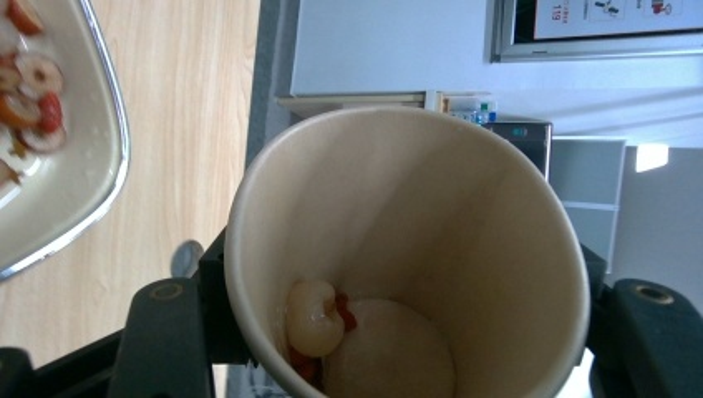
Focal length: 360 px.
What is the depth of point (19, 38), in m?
0.138
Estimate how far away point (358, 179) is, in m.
0.114
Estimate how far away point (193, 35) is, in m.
0.364
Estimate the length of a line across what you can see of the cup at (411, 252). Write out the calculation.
True size ~ 7.0 cm
Endpoints: (226, 252), (581, 252)
Size in pixels = 581 - 226 = 355 px
